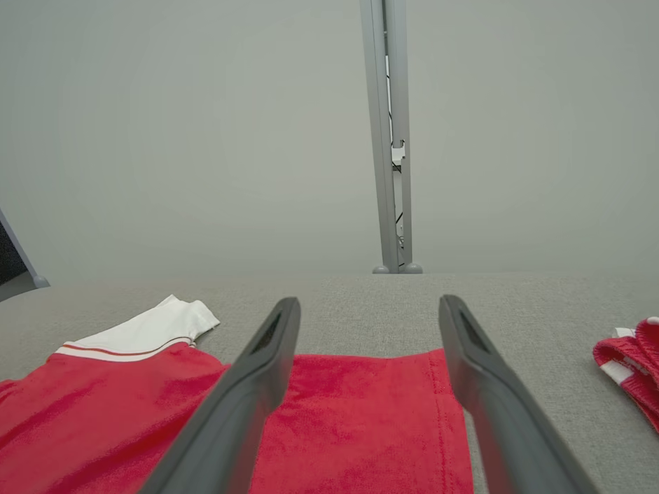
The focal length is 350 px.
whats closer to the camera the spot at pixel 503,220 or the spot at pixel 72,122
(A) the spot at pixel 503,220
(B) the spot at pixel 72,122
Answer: A
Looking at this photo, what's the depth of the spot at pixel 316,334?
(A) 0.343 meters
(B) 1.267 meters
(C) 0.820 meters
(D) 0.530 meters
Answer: A
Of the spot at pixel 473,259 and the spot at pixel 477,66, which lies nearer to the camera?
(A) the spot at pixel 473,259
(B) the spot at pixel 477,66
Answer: B
